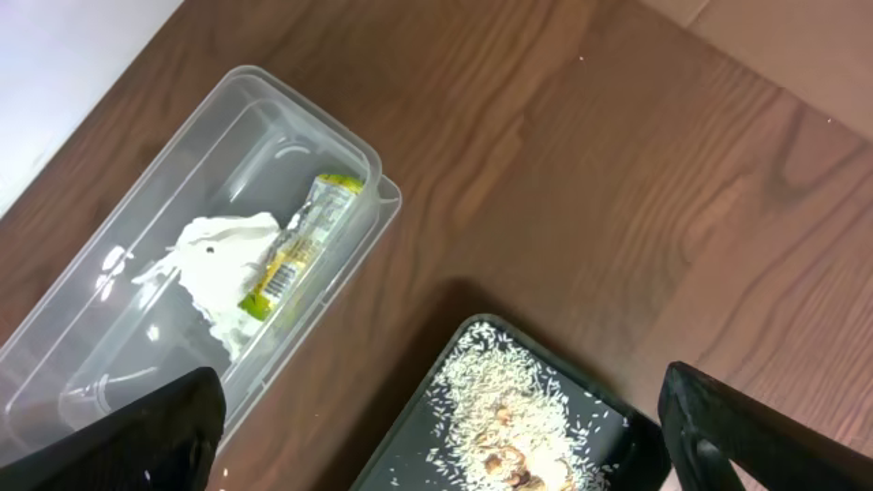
- From where this photo was taken, how far away is the black tray near <625, 443>? Measure in metres. Round it. Reply in plain English.
- The photo places the black tray near <625, 443> at a depth of 0.36 m.
- If I want the fingers aimed exactly at the black tray near <625, 443>, how do I shift them without going forward? Measure in metres. Round it. Reply in plain English.
- Pointing the fingers straight at the black tray near <625, 443> calls for a shift of 0.16 m to the right and 0.23 m down.
